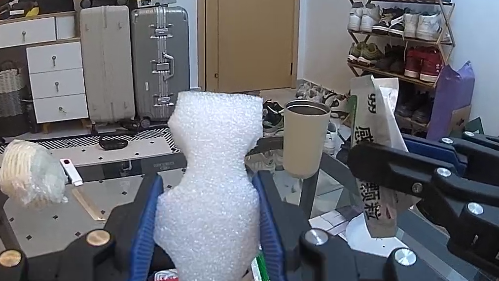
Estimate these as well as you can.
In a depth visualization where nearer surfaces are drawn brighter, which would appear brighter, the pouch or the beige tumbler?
the pouch
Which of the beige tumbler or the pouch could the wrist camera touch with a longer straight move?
the beige tumbler
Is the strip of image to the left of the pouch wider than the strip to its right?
yes
